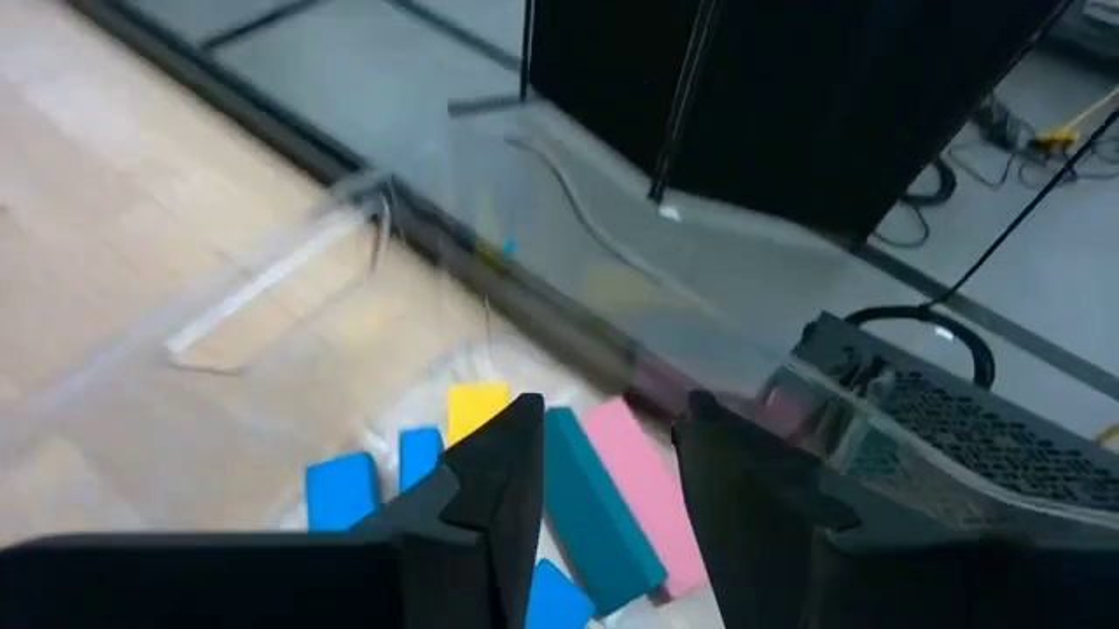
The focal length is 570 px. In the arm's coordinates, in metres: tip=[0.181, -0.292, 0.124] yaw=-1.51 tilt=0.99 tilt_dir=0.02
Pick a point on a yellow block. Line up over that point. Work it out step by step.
Yellow block: pixel (476, 400)
Going straight down, the gripper lands at: (574, 556)
Offset right in the picture ≈ -0.039 m
Offset up in the picture ≈ 0.057 m
Picture right, in the arm's axes = (cos(yaw), sin(yaw)) = (cos(-1.51), sin(-1.51)) = (0.061, -0.998)
Picture up, in the arm's axes = (-sin(yaw), cos(yaw)) = (0.998, 0.061)
Move = offset right × picture right + offset up × picture up = -0.039 × (0.061, -0.998) + 0.057 × (0.998, 0.061) = (0.055, 0.042) m
Goal = tip + move = (0.181, -0.292) + (0.055, 0.042) = (0.236, -0.250) m
Length of the move = √(0.055² + 0.042²) = 0.069 m
Lined up to begin with (within 0.02 m)? 0.069 ≥ 0.02, so no
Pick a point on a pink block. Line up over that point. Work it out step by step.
Pink block: pixel (647, 481)
Going straight down, the gripper lands at: (574, 556)
Offset right in the picture ≈ 0.029 m
Offset up in the picture ≈ 0.027 m
Picture right, in the arm's axes = (cos(yaw), sin(yaw)) = (cos(-1.51), sin(-1.51)) = (0.061, -0.998)
Picture up, in the arm's axes = (-sin(yaw), cos(yaw)) = (0.998, 0.061)
Move = offset right × picture right + offset up × picture up = 0.029 × (0.061, -0.998) + 0.027 × (0.998, 0.061) = (0.029, -0.027) m
Goal = tip + move = (0.181, -0.292) + (0.029, -0.027) = (0.210, -0.319) m
Length of the move = √(0.029² + (-0.027)²) = 0.040 m
Lined up to begin with (within 0.02 m)? 0.040 ≥ 0.02, so no
